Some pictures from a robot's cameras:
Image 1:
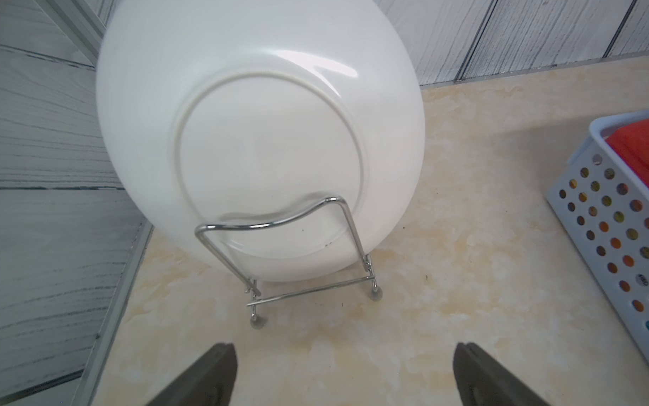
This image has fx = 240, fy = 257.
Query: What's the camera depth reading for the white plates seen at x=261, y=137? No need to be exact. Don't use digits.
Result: Thirteen centimetres.
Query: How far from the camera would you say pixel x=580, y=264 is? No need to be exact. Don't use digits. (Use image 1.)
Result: Twenty-one centimetres.
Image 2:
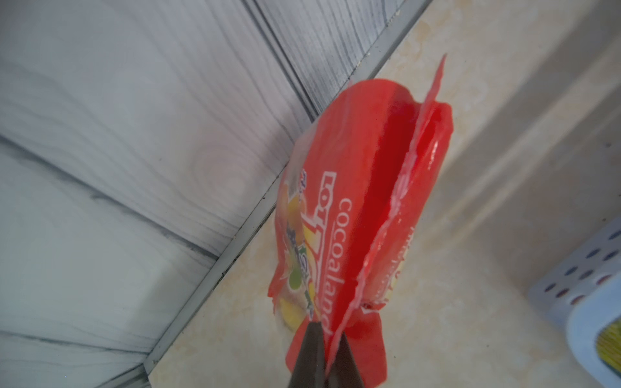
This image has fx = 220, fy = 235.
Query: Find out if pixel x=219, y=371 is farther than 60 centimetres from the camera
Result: No.
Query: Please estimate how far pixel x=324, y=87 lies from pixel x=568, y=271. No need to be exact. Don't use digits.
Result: Twenty-three centimetres.
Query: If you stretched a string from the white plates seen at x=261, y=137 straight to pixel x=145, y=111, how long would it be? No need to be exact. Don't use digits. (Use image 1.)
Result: Six centimetres.
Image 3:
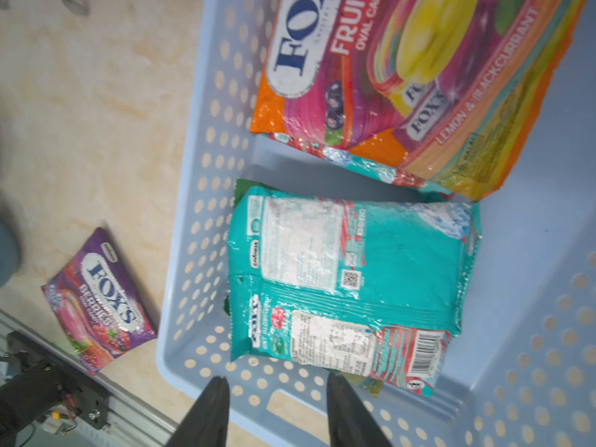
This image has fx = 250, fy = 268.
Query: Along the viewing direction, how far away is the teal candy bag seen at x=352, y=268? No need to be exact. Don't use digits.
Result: Sixteen centimetres.
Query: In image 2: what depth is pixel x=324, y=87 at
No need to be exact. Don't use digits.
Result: Twenty-one centimetres.
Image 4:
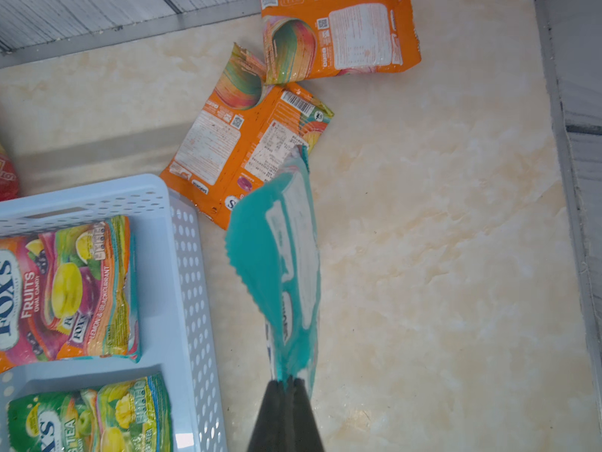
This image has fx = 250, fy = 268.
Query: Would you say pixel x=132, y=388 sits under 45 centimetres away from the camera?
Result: Yes.
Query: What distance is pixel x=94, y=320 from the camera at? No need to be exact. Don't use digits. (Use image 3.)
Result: Twenty-eight centimetres.
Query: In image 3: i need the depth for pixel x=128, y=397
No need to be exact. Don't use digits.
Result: Thirty-three centimetres.
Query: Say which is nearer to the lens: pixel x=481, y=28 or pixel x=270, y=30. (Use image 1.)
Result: Pixel x=270, y=30.
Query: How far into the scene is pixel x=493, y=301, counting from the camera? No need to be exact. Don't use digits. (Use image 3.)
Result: Twenty centimetres.
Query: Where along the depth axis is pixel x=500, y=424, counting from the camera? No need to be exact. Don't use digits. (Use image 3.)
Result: Eighteen centimetres.
